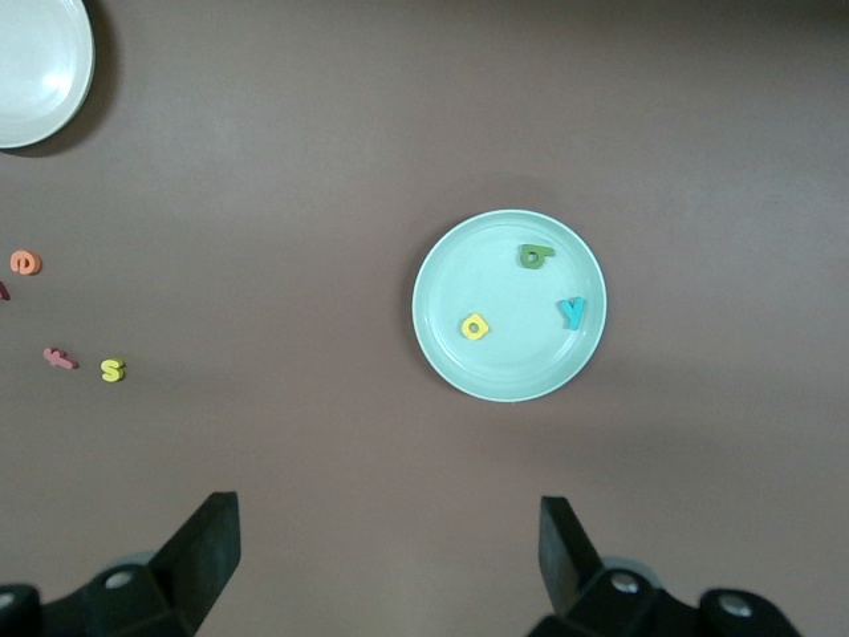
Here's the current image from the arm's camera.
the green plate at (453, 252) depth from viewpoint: 21 inches
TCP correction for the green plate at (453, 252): 2 inches right, then 3 inches up
